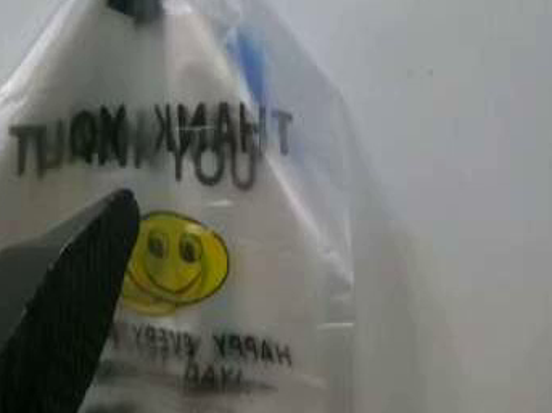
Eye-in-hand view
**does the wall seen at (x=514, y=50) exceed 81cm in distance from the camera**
no

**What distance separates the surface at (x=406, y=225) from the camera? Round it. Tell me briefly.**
Relative to the camera, the surface at (x=406, y=225) sits at a depth of 46cm.

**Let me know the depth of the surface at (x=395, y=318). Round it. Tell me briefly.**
Measured from the camera, the surface at (x=395, y=318) is 47cm away.

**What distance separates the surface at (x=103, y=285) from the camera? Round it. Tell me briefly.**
The depth of the surface at (x=103, y=285) is 11cm.

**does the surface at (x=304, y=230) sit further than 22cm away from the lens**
yes

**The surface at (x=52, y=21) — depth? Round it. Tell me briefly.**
The range from the camera to the surface at (x=52, y=21) is 45cm.

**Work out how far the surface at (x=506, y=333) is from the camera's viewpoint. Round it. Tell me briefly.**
The range from the camera to the surface at (x=506, y=333) is 47cm.

